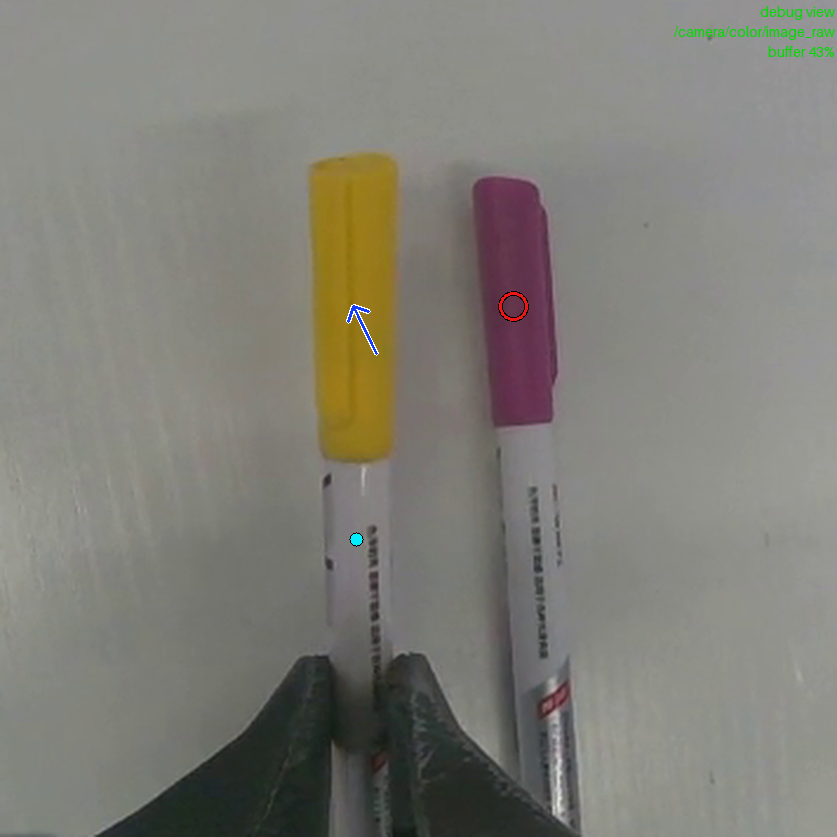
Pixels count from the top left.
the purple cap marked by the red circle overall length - 4.1 centimeters.
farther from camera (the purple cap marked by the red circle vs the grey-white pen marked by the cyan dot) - The purple cap.
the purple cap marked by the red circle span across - 1.2 centimeters.
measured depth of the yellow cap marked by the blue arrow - 11.6 centimeters.
